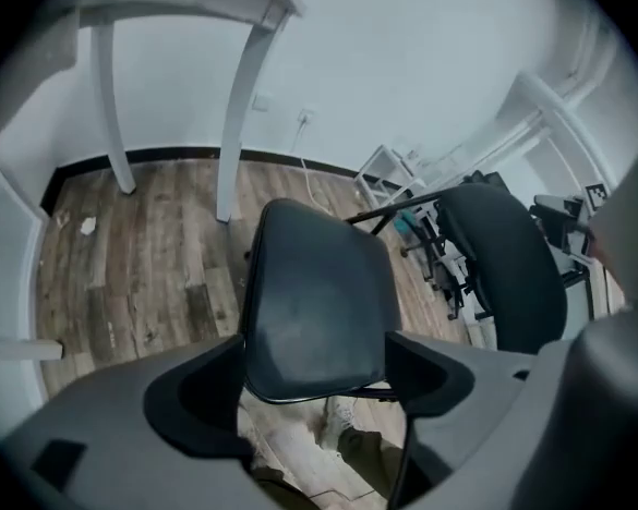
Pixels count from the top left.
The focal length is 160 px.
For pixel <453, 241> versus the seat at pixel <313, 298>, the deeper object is pixel <453, 241>.
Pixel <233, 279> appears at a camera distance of 23.2 in.
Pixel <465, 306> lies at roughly 67.2 in from the camera.
